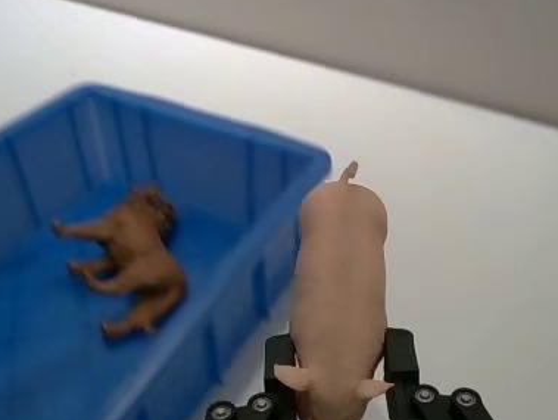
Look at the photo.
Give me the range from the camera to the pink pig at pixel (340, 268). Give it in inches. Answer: Roughly 6.7 inches.
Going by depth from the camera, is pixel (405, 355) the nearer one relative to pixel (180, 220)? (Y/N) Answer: Y.
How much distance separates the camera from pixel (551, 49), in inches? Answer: Roughly 18.1 inches.
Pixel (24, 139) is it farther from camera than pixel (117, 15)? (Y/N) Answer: N.
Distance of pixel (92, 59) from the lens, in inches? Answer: Roughly 22.6 inches.
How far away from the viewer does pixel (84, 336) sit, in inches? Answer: Roughly 12.2 inches.
